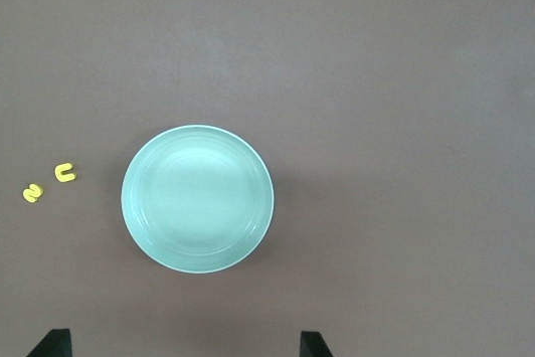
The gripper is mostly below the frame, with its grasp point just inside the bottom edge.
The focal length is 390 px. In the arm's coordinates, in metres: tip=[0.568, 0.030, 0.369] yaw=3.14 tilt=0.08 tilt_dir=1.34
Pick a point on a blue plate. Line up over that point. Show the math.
Blue plate: pixel (198, 188)
Going straight down, the gripper lands at: (209, 192)
Error right in the picture ≈ -0.015 m
Error up in the picture ≈ 0.005 m
Picture right, in the arm's axes = (cos(yaw), sin(yaw)) = (cos(3.14), sin(3.14)) = (-1.000, 0.002)
Picture up, in the arm's axes = (-sin(yaw), cos(yaw)) = (-0.002, -1.000)
Move = error right · picture right + error up · picture up = -0.015 · (-1.000, 0.002) + 0.005 · (-0.002, -1.000) = (0.015, -0.005) m
New position = tip + move = (0.568, 0.030) + (0.015, -0.005) = (0.583, 0.025) m
Length of the move = √(0.015² + (-0.005)²) = 0.016 m
Lined up before moving (within 0.02 m)? 0.016 < 0.02, so yes
